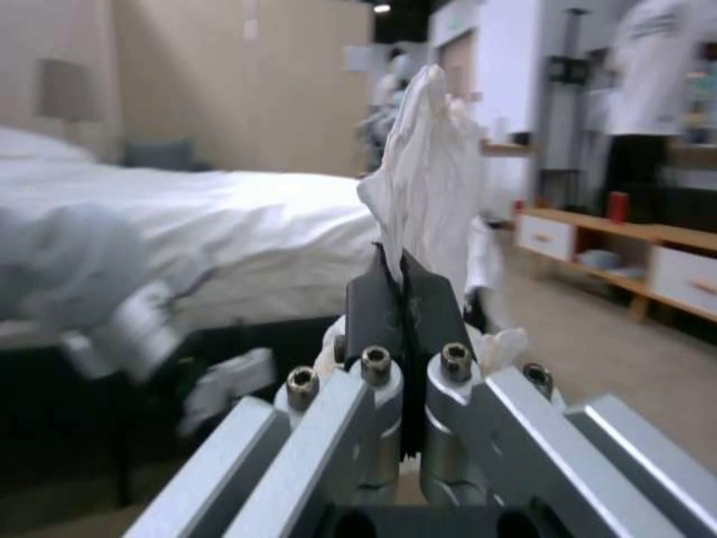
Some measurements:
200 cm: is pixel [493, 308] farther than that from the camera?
no
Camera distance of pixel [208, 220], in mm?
850 mm, roughly.
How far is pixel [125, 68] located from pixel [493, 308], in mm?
About 3651 mm, straight-line.
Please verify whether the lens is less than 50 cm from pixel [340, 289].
no
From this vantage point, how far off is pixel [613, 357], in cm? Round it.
166 cm from the camera.
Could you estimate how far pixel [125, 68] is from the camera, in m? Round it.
3.30 m from the camera.
